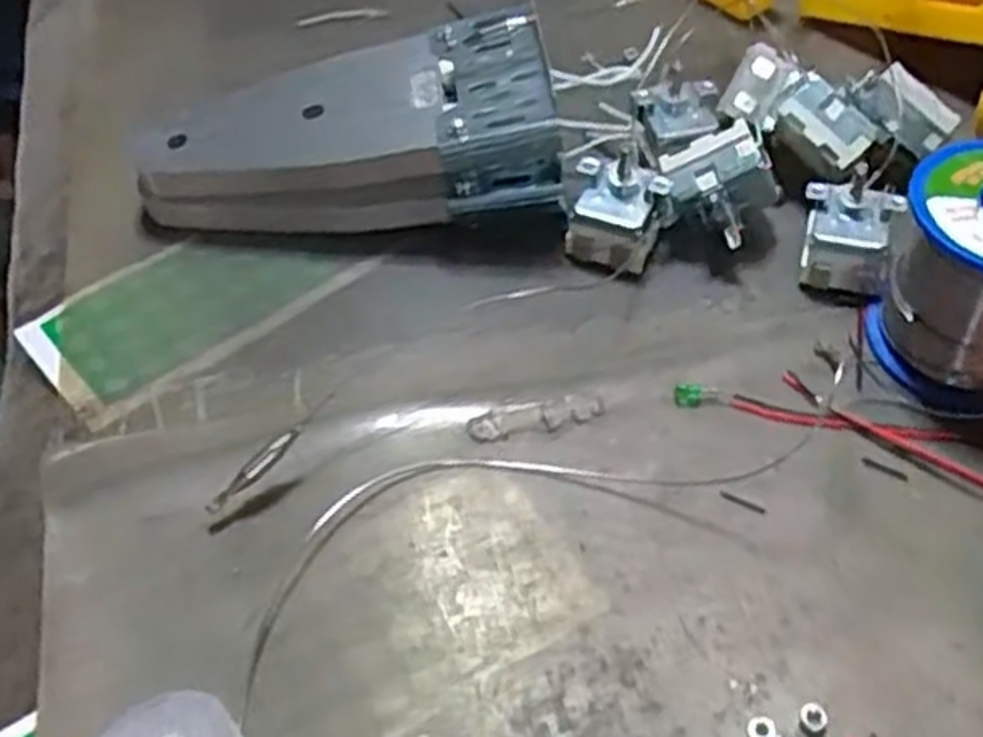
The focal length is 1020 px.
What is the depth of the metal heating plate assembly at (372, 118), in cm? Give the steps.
Endpoints: (137, 182), (554, 101)
Real size ≈ 16.1 cm
Size in pixels = √((554 − 137)² + (182 − 101)²) = 425 px
Distance = focal length × real size / size in pixels = 1020 × 16.1 / 425 = 38.6 cm
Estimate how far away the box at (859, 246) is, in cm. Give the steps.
Endpoints: (851, 183), (851, 295)
Real size ≈ 4.1 cm
Size in pixels = 295 − 183 = 112 px
Distance = focal length × real size / size in pixels = 1020 × 4.1 / 112 = 37.3 cm
